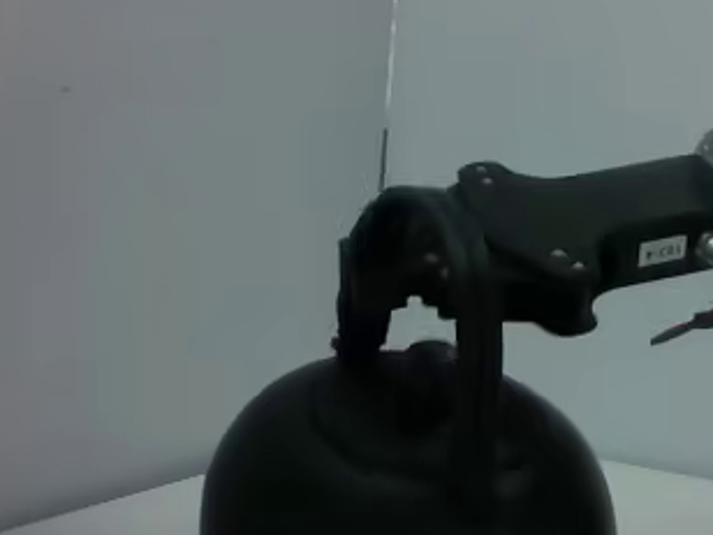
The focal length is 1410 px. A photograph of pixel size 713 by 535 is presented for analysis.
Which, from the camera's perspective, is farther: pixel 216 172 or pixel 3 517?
pixel 216 172

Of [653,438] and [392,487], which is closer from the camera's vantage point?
[392,487]

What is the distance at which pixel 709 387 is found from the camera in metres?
0.881

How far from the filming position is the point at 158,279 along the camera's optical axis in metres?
0.757

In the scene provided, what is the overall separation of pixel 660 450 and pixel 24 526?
1.369 feet

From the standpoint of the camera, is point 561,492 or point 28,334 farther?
point 28,334

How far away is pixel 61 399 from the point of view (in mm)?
700

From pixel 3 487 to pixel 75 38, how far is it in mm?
217

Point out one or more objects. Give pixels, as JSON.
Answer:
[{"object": "handle", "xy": [406, 244]}]

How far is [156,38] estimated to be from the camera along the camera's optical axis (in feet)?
2.407

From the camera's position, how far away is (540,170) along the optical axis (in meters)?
0.917

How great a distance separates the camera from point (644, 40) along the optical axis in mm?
880

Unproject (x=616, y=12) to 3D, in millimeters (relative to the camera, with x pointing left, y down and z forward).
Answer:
(-162, -158, 887)

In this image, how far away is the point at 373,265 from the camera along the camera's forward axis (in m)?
0.420

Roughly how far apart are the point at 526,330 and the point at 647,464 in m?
0.116

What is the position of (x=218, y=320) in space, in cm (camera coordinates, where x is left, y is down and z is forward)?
(8.0, 3.1, 81.2)

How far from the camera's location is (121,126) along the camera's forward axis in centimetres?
71.7

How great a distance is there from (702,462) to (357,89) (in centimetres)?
32.5
